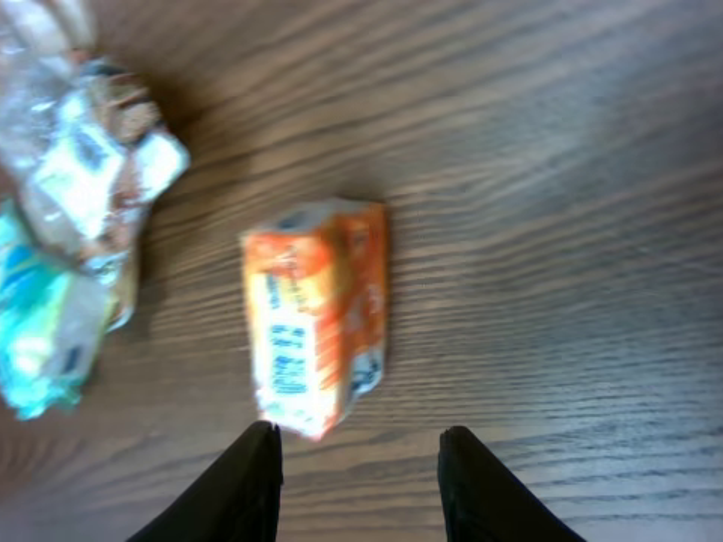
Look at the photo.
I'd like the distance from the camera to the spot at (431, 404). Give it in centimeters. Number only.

19.3

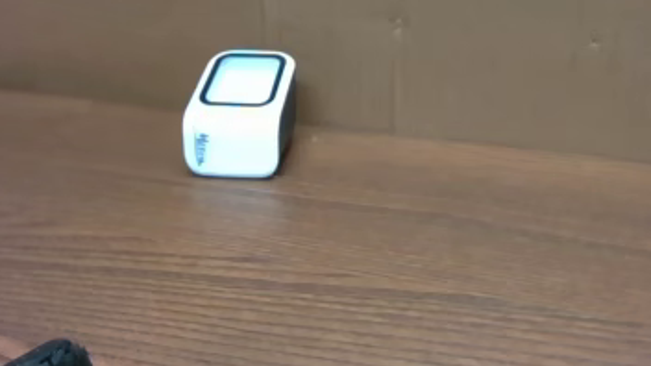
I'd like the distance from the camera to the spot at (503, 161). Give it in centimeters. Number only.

58.6

